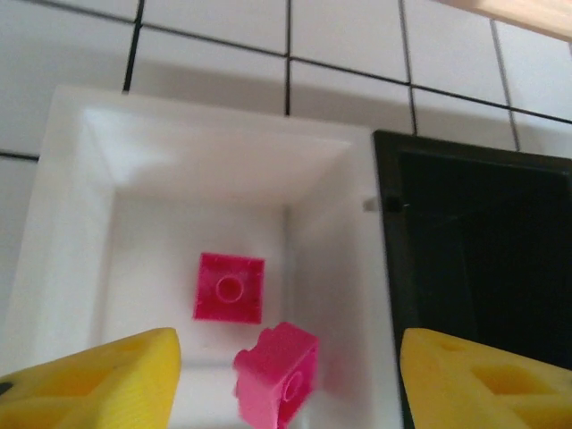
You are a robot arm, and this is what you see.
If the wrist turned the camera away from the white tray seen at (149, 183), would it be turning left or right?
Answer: right
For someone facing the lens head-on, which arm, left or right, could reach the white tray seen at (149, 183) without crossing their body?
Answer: right
